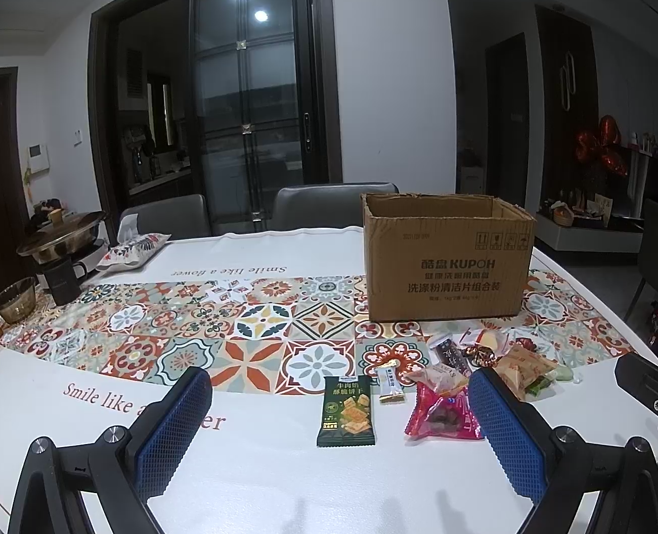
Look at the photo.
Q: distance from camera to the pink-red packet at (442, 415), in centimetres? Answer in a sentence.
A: Measured from the camera, the pink-red packet at (442, 415) is 24.7 cm away.
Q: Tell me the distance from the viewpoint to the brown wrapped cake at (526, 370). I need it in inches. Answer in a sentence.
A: The brown wrapped cake at (526, 370) is at a depth of 10.1 in.
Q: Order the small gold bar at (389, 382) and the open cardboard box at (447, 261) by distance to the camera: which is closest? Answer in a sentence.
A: In the comparison between the small gold bar at (389, 382) and the open cardboard box at (447, 261), the closer to the camera is the small gold bar.
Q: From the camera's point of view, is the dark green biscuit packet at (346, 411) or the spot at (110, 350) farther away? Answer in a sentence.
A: Of the two, the spot at (110, 350) and the dark green biscuit packet at (346, 411), the farther is the spot at (110, 350).
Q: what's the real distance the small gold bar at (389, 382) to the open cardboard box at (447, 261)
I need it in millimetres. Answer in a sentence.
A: The 3D distance between the small gold bar at (389, 382) and the open cardboard box at (447, 261) comes to 170 mm.
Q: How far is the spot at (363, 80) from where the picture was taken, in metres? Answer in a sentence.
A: The camera is separated from the spot at (363, 80) by 1.314 m.
